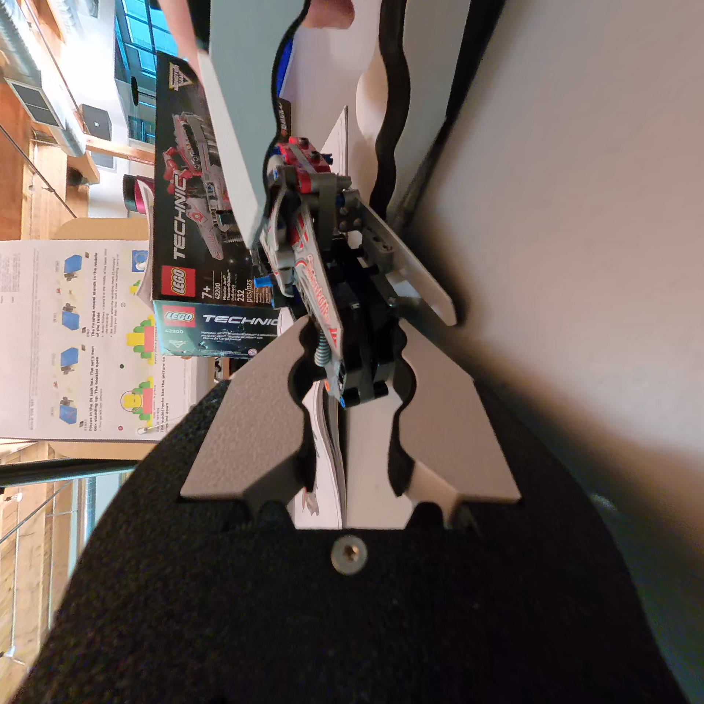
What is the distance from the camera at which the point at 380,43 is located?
112 millimetres

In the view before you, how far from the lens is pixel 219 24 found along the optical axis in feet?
0.270

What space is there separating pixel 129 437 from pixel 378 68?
1.624 ft

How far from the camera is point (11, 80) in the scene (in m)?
3.481

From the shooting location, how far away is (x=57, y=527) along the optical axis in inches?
178.94

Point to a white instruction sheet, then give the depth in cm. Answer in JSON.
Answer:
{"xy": [76, 343], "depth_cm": 41.7}

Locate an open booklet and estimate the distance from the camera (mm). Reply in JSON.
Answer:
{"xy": [327, 457], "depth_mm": 213}

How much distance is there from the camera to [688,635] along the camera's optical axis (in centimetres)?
6.4

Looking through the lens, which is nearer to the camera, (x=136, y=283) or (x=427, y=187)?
(x=427, y=187)

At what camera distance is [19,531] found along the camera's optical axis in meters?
4.232

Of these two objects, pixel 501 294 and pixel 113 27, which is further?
pixel 113 27

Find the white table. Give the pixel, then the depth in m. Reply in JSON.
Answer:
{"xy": [571, 190], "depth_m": 0.085}

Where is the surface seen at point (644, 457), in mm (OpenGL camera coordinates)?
(70, -25, -70)

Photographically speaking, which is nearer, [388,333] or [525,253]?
[525,253]

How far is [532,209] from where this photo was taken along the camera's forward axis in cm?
9.5

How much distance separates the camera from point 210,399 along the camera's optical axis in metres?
0.087

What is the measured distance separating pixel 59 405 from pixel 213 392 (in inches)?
19.58

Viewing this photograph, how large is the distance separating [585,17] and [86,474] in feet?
3.127

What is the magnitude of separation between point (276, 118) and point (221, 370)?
136.2 centimetres

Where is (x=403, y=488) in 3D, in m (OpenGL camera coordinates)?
(0.014, -0.036, -0.078)

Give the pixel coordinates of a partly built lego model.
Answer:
(323, 266)
